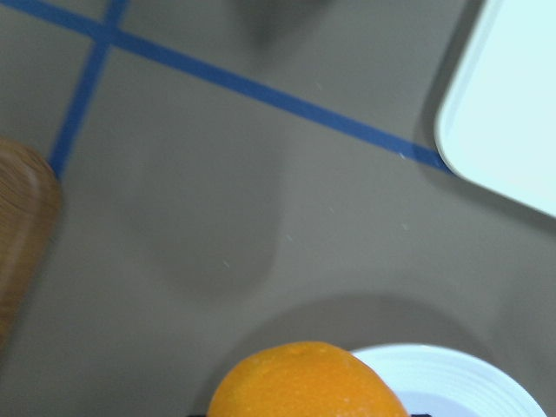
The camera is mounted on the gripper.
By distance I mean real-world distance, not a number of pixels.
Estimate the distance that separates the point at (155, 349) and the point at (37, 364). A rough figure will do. 68 mm.
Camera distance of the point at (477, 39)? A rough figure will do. 250 mm.
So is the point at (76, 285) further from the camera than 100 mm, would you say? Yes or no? Yes.
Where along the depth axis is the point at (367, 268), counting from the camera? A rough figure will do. 254 mm.
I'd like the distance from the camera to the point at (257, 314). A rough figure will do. 248 mm.
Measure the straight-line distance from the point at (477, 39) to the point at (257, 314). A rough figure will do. 218 mm.
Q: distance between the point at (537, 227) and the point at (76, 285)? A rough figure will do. 292 mm.
